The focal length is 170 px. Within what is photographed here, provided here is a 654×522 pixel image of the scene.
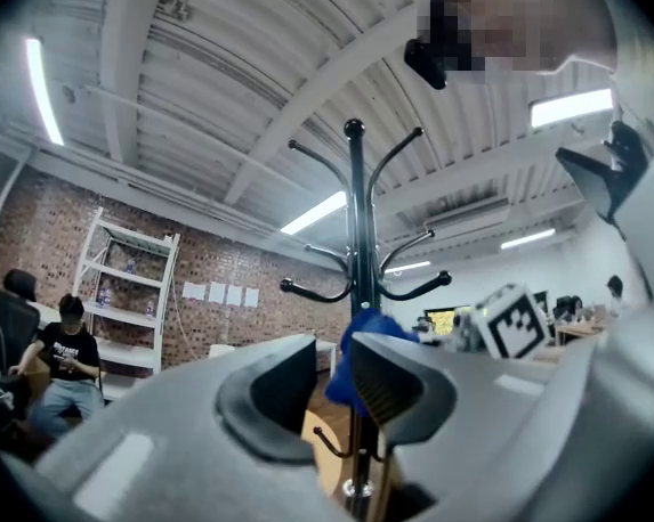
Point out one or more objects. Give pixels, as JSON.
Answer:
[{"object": "pole", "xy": [356, 247]}, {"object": "cloth", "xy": [344, 380]}]

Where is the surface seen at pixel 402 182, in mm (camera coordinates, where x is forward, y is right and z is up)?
(1977, 967, 994)

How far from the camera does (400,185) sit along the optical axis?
2.023 m

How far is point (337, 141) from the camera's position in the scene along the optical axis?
4.784 feet

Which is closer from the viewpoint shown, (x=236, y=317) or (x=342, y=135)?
(x=342, y=135)

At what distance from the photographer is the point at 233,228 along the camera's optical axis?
2428 mm

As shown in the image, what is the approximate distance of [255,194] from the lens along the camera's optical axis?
2.158m

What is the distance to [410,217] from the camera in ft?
8.875

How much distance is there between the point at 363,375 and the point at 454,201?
3.006 meters

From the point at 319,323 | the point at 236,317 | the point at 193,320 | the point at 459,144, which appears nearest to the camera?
the point at 459,144

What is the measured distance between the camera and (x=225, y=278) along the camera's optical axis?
2.248 metres

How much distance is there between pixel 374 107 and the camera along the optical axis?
3.612 ft

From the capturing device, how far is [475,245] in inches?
130.78

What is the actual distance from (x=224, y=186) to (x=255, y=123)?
1111 mm

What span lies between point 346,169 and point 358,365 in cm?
204.6

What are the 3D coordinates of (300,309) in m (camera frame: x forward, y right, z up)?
(3.155, -0.489, -0.914)

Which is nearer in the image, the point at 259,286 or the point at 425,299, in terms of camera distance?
the point at 259,286

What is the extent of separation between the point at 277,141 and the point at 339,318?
3663mm
